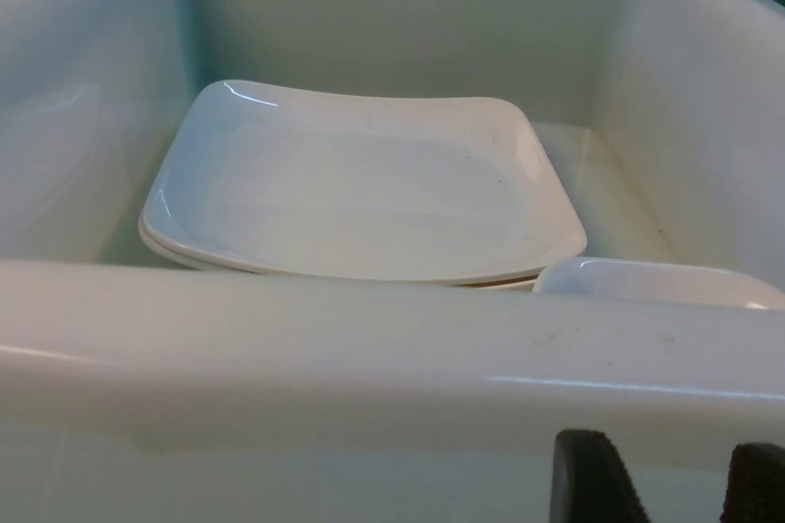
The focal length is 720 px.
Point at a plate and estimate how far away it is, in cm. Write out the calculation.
Location: (330, 185)
Edge pixels: (160, 171), (567, 199)
Span in the image = sqrt((567 - 160)^2 + (199 - 171)^2) = 408 px
Physical span: about 22.5 cm
Distance = focal length * physical span / span in the image = 720 * 22.5 / 408 = 39.7 cm
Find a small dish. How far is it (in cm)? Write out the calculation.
Location: (606, 278)
Edge pixels: (541, 274), (779, 290)
Span in the image = sqrt((779 - 541)^2 + (290 - 274)^2) = 239 px
Physical span: about 10.0 cm
Distance = focal length * physical span / span in the image = 720 * 10.0 / 239 = 30.1 cm
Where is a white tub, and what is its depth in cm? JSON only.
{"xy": [178, 429], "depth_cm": 12.8}
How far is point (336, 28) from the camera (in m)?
0.525
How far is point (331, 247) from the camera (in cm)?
37.7
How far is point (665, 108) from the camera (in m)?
0.456
